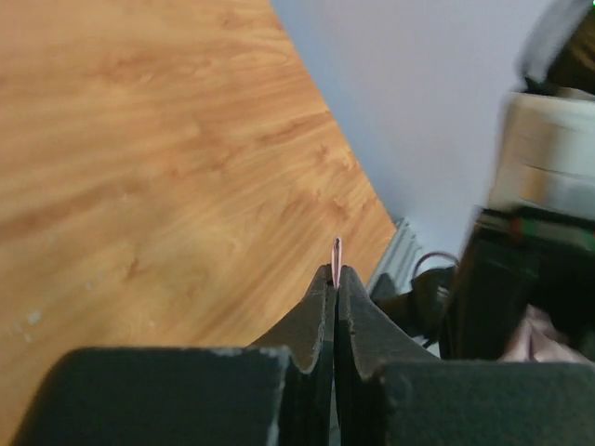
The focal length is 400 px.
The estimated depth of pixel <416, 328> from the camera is fifty-two centimetres.
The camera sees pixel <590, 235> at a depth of thirteen centimetres.
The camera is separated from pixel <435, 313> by forty-nine centimetres.
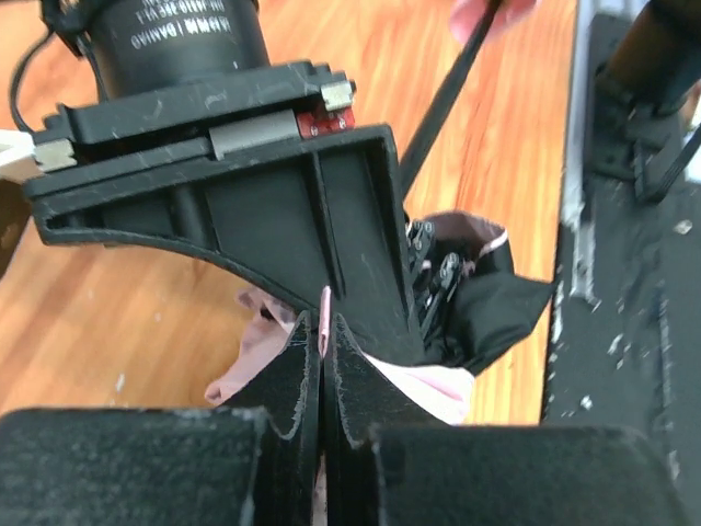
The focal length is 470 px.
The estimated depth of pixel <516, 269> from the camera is thirty centimetres.
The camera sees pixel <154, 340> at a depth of twenty-four centimetres.
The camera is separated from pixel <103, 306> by twenty-five centimetres.
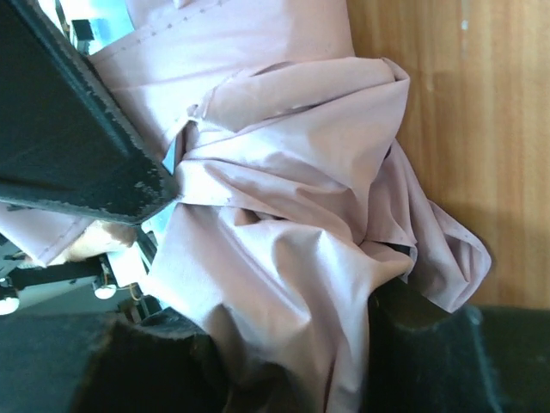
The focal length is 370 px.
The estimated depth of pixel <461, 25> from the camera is eight centimetres.
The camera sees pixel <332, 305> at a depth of eight centimetres.
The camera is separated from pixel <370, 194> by nine centimetres.
